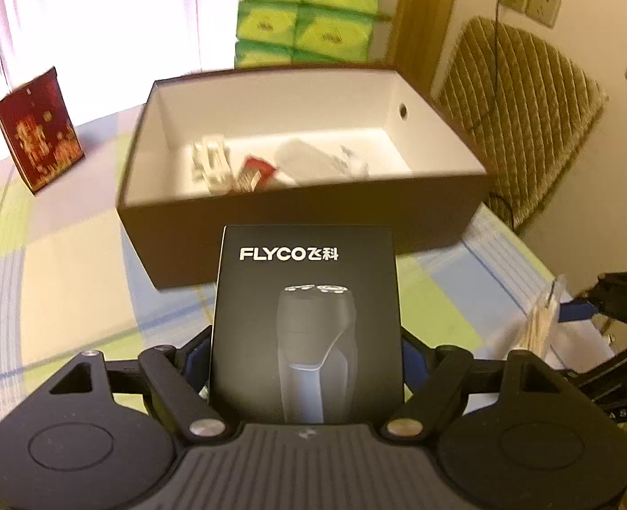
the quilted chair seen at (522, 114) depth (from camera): 62.6 cm
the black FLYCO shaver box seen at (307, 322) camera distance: 11.2 cm
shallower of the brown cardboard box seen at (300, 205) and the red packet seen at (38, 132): the brown cardboard box
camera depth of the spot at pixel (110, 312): 27.3 cm
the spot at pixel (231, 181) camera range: 38.5 cm
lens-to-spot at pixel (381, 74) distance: 40.4 cm
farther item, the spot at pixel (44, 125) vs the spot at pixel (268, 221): the spot at pixel (44, 125)
